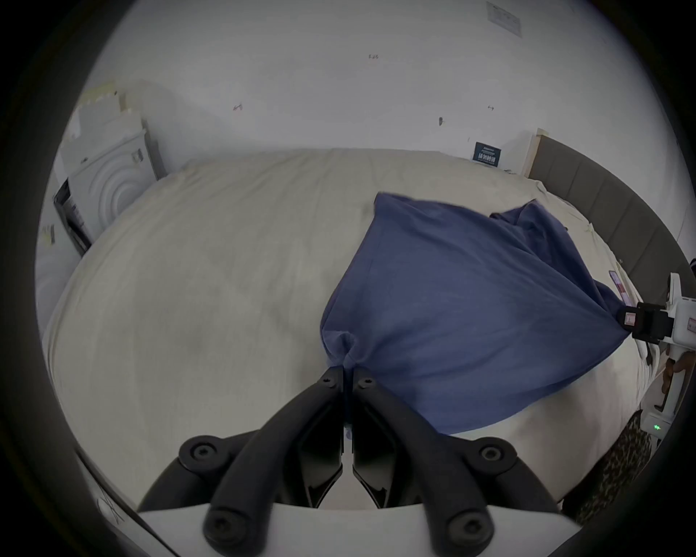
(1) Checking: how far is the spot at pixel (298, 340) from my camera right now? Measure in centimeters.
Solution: 19.4cm
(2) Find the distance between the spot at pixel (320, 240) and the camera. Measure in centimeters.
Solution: 29.6cm
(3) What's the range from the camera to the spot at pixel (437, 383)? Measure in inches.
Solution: 6.0in
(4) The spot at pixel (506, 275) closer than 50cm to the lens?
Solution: yes
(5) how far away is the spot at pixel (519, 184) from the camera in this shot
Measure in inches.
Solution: 24.5in
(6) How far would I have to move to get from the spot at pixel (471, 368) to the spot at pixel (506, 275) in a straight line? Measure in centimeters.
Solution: 15.3cm
